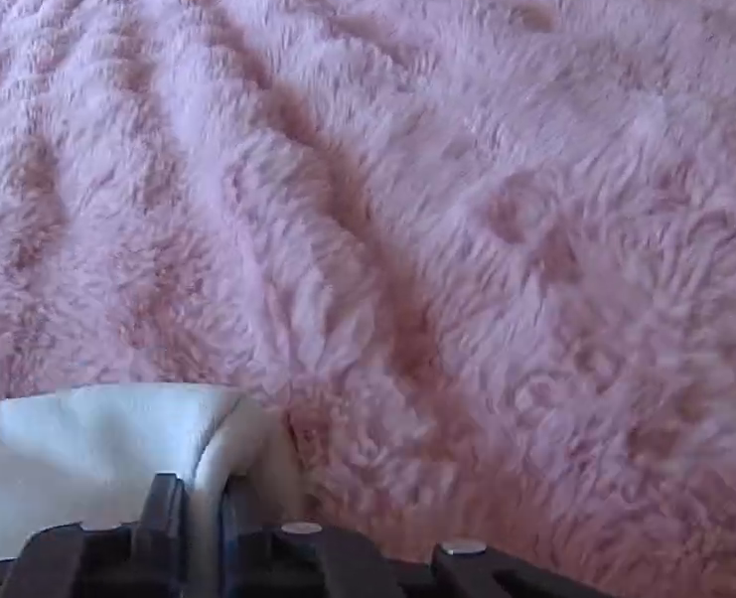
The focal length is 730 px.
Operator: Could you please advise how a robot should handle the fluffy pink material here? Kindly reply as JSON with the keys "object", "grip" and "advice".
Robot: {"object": "fluffy pink material", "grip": "gentle pinch on a raised fold", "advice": "Lift slowly and avoid snagging or pulling out the long fibres."}
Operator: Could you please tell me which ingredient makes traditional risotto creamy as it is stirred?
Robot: Starch from the rice
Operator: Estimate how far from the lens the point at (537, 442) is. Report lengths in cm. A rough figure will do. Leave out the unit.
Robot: 15
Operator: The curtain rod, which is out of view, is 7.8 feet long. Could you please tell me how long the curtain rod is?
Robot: The curtain rod is 7.8 feet long.
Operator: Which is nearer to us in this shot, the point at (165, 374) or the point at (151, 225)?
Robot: point at (165, 374)
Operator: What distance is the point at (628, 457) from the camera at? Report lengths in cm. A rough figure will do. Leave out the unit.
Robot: 14
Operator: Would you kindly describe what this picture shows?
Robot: A dark gripper at the bottom of the view pinches a piece of smooth white fabric above a fluffy, rumpled pink cover.
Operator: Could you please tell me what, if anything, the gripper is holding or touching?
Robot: A piece of white fabric
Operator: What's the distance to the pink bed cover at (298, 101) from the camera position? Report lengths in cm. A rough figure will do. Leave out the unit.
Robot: 32
